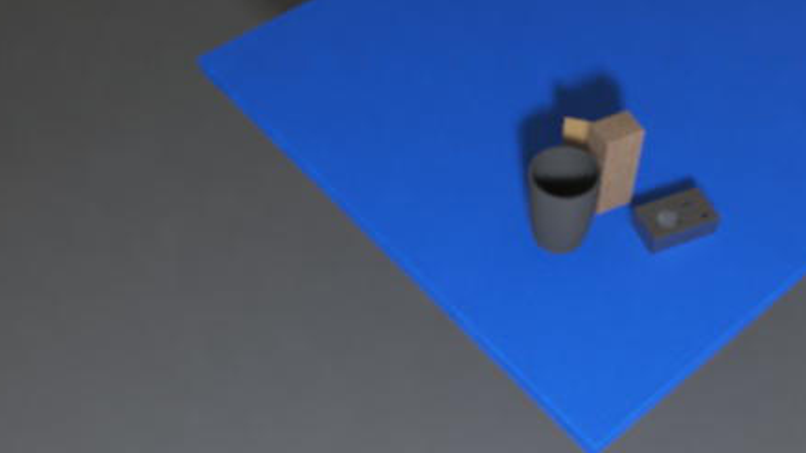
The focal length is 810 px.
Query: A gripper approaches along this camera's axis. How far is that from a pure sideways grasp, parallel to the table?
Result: 50 degrees.
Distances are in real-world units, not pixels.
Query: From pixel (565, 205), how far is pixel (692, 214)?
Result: 18.3 cm.
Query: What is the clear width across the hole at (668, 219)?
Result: 2.7 cm.
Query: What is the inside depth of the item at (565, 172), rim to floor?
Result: 10.6 cm.
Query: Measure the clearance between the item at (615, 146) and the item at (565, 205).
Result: 1.6 cm.
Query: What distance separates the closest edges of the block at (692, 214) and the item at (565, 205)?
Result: 5.3 cm.
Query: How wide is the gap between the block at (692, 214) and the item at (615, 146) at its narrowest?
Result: 2.9 cm.
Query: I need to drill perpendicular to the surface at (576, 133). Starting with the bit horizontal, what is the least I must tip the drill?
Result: 0 degrees.
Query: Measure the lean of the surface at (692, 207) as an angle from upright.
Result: 90 degrees.
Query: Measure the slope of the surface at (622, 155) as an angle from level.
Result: 90 degrees.
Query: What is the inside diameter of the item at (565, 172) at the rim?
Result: 7.6 cm.
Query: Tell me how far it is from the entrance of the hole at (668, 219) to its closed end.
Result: 1.3 cm.
